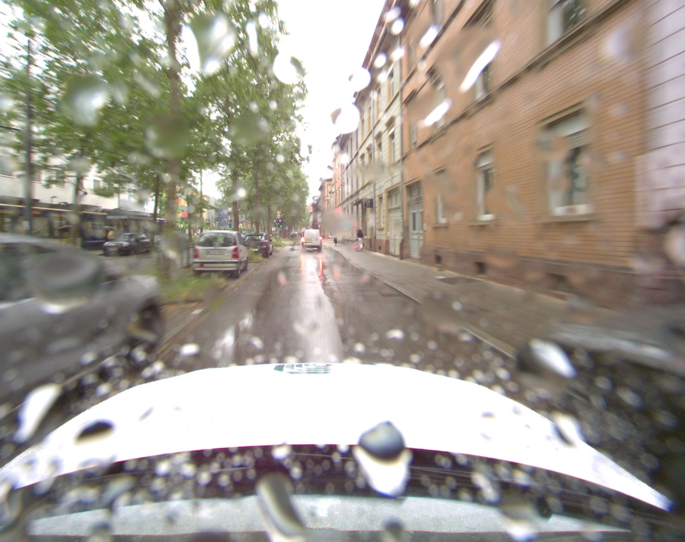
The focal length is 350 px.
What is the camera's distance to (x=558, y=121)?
23.6 feet

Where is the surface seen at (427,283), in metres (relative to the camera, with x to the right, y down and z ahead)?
(2.21, 0.29, 9.90)

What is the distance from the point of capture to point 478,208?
34.4 feet

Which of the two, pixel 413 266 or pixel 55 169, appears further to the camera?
pixel 55 169

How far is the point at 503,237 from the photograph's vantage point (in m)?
9.13

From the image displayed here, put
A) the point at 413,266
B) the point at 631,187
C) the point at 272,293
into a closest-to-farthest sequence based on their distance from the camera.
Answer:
the point at 631,187, the point at 272,293, the point at 413,266

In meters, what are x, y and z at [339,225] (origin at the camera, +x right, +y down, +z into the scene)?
(-0.49, -5.80, 45.49)

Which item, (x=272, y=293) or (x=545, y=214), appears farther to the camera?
(x=272, y=293)

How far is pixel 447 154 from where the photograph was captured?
1191 cm

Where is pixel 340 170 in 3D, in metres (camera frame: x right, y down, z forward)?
(-0.30, -12.06, 42.06)

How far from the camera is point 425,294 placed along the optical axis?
8.38 metres

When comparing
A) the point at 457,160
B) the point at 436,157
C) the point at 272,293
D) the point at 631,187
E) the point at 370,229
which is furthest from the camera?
the point at 370,229

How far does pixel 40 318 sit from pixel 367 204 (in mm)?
21974

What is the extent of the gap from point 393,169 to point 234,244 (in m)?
10.6

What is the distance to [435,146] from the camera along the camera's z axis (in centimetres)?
1270

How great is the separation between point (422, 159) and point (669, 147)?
31.5ft

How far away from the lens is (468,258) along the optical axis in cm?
1072

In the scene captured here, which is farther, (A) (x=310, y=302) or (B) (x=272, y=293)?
(B) (x=272, y=293)

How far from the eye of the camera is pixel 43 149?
14655 mm

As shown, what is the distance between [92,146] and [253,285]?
535 centimetres

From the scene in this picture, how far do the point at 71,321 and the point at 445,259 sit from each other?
1127cm

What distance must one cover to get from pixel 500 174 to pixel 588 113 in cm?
276

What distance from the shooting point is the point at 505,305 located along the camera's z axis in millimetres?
7016
